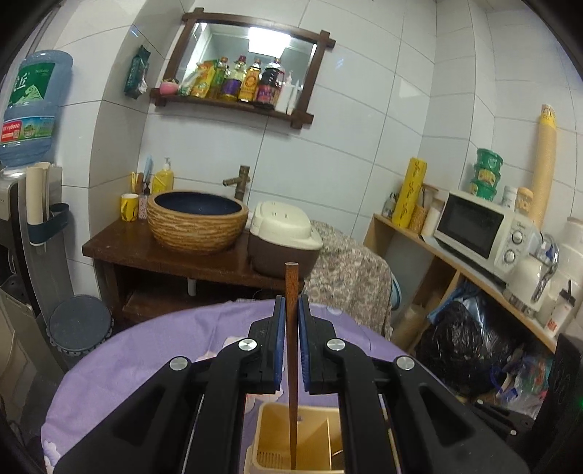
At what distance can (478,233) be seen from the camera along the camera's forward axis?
639 mm

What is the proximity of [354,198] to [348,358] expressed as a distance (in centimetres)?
116.5

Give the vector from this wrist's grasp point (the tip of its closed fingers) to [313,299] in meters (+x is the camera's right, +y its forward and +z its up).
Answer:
(0.073, 0.609, -0.151)

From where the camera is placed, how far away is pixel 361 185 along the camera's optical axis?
113.1 centimetres

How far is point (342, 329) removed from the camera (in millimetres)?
498

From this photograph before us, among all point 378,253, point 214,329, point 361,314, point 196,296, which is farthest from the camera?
point 378,253

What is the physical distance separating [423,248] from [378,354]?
2.575 feet

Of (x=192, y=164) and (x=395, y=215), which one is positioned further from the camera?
(x=395, y=215)

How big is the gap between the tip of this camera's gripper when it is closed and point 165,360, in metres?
0.321

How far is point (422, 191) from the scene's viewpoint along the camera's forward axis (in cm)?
98.8

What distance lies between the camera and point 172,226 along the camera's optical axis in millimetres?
594

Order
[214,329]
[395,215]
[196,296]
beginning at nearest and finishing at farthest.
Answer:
[214,329], [196,296], [395,215]

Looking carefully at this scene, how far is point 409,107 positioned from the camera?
99.1 centimetres

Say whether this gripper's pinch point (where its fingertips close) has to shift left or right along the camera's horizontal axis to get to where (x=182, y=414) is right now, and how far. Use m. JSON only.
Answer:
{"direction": "left", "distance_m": 0.034}

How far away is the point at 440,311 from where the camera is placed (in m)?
0.652

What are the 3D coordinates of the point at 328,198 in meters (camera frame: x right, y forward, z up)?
(0.188, 1.126, 0.237)

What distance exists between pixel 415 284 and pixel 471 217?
490 millimetres

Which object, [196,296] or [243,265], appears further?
[196,296]

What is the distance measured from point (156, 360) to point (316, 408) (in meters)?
0.287

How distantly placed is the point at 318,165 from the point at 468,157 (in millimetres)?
777

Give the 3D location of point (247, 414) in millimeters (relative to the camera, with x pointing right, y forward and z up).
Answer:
(-68, 265, -257)

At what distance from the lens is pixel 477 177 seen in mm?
692

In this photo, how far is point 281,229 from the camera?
0.613 metres

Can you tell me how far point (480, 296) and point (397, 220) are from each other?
1.882ft

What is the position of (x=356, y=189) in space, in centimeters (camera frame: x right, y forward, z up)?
(34.5, 113.7, 29.5)

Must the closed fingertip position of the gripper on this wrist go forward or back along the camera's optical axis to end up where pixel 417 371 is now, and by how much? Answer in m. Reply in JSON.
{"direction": "back", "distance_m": 0.073}

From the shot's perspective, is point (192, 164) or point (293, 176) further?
point (293, 176)
